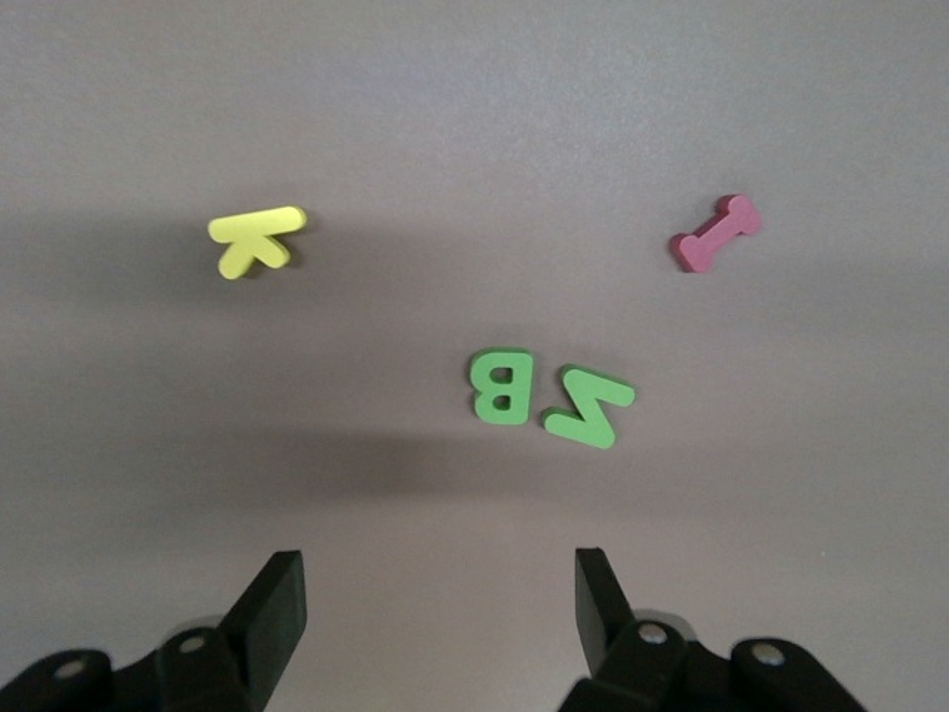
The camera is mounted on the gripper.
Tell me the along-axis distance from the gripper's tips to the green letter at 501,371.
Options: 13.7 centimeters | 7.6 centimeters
7.6 centimeters
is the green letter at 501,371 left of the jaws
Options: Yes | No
No
